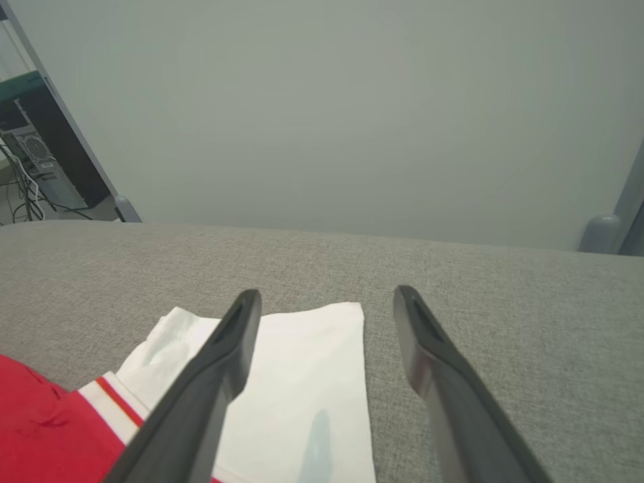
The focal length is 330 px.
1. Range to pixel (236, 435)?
About 14.7 cm.
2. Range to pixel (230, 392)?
About 7.9 cm.
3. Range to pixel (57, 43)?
About 54.7 cm.
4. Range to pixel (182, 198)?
About 69.5 cm.
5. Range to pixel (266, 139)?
About 55.4 cm.
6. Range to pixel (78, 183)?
About 117.6 cm.
